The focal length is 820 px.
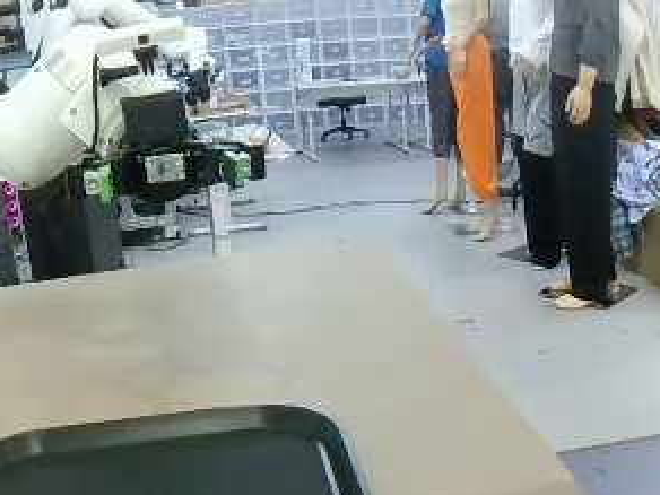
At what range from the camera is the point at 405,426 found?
517 mm

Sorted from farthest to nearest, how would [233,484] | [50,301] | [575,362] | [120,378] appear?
1. [575,362]
2. [50,301]
3. [120,378]
4. [233,484]

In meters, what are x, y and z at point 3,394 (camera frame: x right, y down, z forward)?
(-0.265, 0.117, 0.627)

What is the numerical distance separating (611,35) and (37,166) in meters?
2.608

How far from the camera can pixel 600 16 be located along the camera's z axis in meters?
2.841

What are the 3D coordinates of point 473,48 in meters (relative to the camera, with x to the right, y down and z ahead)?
(0.752, -1.025, 4.144)

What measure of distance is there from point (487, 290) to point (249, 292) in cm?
282.9

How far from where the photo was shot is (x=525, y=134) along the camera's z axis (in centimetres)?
375.8

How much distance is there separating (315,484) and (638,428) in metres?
2.063

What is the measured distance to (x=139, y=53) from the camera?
2.217 ft

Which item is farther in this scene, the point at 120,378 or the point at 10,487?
the point at 120,378

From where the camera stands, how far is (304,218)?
4974 mm

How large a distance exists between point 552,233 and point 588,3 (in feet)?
4.083

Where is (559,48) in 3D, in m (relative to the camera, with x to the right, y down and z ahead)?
(0.885, -0.765, 3.028)

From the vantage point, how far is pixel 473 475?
449 mm

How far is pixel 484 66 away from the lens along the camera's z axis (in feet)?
13.691

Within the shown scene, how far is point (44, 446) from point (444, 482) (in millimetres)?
267

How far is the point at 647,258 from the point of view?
3.494m

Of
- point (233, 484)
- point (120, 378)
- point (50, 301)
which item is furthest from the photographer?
point (50, 301)

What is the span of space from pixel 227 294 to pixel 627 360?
224.4cm

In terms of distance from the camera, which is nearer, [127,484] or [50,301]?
[127,484]

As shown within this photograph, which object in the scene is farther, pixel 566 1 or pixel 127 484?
pixel 566 1

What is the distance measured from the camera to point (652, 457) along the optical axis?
2099mm
